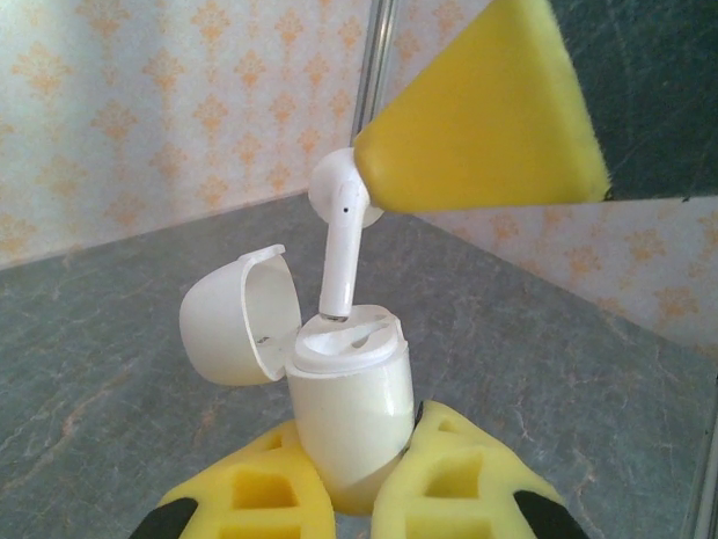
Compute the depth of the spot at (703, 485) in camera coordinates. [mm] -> It's about 447mm away.
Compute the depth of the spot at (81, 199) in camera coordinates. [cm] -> 59cm.
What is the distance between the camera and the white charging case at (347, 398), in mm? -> Around 68mm.
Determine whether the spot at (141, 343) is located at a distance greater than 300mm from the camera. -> yes
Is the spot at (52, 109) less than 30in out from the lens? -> yes
